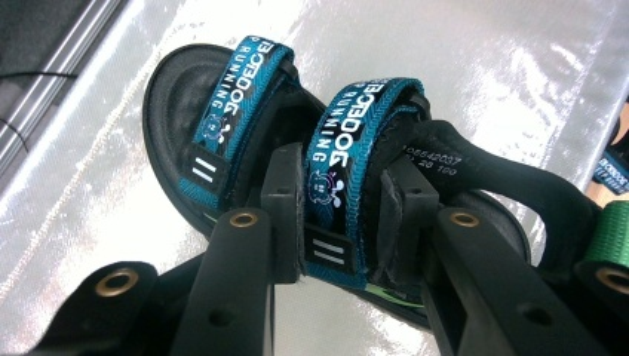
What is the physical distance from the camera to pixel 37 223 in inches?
6.62

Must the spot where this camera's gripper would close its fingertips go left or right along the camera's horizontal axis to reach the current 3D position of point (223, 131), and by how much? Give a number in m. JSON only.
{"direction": "left", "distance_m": 0.034}

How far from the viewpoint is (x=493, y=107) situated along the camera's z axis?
0.606ft

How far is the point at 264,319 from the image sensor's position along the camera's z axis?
5.2cm

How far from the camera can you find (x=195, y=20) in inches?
7.21

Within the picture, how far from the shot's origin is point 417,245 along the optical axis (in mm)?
85

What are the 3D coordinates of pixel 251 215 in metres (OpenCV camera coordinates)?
(-0.016, 0.009, 0.080)

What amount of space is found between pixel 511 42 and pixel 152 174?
22.0 centimetres

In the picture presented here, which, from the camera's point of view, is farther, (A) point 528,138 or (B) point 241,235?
(A) point 528,138

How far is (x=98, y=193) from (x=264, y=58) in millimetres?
136

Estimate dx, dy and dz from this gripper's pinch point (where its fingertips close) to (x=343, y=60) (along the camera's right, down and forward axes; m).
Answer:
(0.012, -0.064, 0.080)

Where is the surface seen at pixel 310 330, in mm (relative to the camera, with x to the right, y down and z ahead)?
(-2, 88, 187)

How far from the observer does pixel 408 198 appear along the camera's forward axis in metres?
0.08

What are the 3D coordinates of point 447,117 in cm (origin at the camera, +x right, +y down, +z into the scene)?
(7.6, -3.5, 18.4)

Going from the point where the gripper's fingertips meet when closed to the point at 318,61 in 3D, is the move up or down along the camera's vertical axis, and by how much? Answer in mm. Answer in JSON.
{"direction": "up", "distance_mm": 63}

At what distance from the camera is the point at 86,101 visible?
0.563 ft

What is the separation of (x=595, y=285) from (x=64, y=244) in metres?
0.22

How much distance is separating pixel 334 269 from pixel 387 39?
0.15 metres

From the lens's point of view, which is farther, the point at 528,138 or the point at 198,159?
the point at 528,138

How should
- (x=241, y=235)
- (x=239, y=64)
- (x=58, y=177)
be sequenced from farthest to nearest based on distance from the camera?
1. (x=58, y=177)
2. (x=239, y=64)
3. (x=241, y=235)

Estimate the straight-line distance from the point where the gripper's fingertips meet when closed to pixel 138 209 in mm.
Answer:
123

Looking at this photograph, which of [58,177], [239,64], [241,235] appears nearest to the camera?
[241,235]

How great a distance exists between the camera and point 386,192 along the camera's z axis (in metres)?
0.09

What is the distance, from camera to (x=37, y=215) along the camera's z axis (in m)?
0.17

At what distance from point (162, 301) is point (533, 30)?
23.1 cm

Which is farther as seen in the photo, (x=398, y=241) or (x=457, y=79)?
(x=457, y=79)

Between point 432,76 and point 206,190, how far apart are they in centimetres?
14.6
